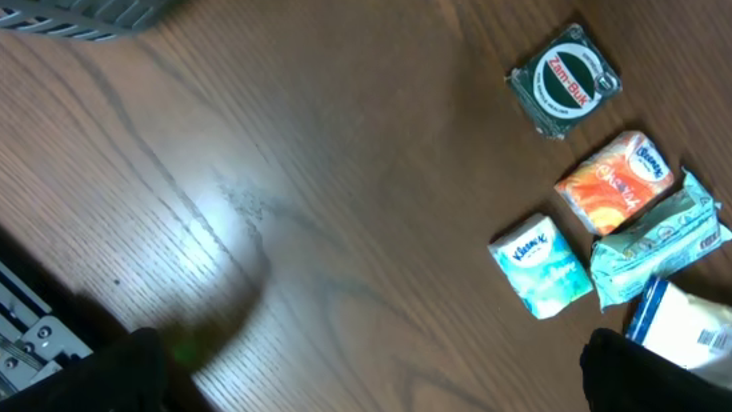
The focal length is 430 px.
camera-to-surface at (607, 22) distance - 342 millimetres
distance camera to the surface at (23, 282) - 343 millimetres
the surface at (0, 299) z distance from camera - 341 millimetres
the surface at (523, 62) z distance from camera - 345 millimetres
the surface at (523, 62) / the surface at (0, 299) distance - 456 millimetres
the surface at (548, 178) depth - 361 millimetres
